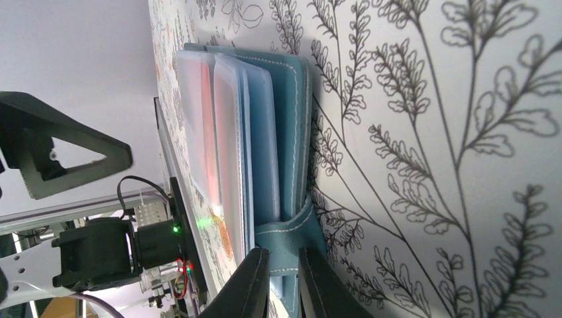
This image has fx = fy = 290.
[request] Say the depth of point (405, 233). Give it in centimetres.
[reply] approx. 6.1 cm
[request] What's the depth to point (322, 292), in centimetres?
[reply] approx. 6.2 cm
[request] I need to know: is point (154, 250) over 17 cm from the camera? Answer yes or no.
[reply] yes
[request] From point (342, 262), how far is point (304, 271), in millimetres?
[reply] approx. 15 mm
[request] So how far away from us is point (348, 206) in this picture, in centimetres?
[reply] approx. 7.7 cm
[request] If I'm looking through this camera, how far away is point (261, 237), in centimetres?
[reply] approx. 9.8 cm
